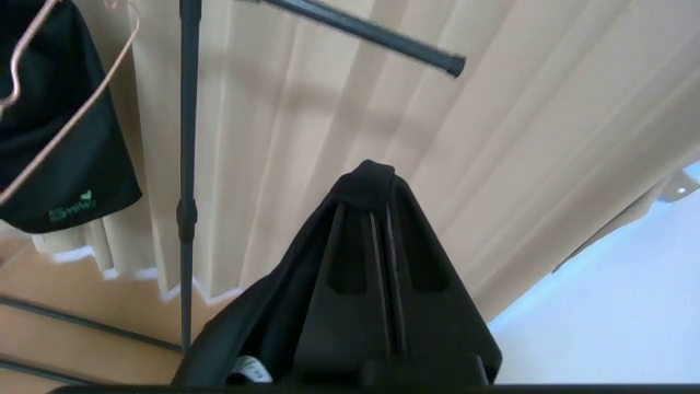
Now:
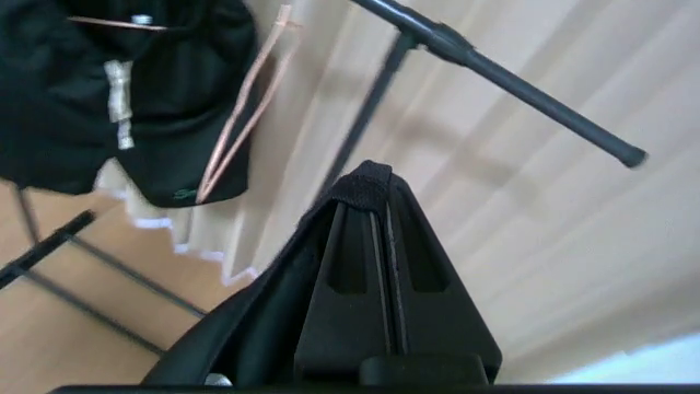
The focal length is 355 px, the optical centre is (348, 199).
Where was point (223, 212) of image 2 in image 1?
[139, 226]
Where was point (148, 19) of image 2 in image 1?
out of view
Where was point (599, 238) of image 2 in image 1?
[500, 167]
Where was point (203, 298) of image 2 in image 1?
[143, 321]
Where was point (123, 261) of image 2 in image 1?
[42, 302]
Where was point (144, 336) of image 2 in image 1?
[81, 374]
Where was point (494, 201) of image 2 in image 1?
[394, 153]
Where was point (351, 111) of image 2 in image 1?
[225, 89]
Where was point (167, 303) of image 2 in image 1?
[102, 334]
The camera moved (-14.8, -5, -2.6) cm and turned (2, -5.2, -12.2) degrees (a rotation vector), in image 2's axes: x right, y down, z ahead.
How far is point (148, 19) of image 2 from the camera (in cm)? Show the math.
Match in image 1: out of view, so can't triangulate
Estimated depth ~ 52.4 cm
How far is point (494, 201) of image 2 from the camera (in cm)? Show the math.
Match in image 1: (394, 153)
Lens distortion: small
With the camera's turn undone = (394, 153) rotated by (-2, 5.2, 12.2) degrees = (434, 179)
Parallax in x = 434 - 494 = -60 px
Pixels from centre = 434 - 348 = 86 px
Depth = (focal length * move right - pixels from centre * move ahead) / parallax = (355 * (-14.8) - 86 * (-2.6)) / (-60) = (-5254 - (-223.6)) / (-60) = -5030.4 / (-60) = 83.8 cm
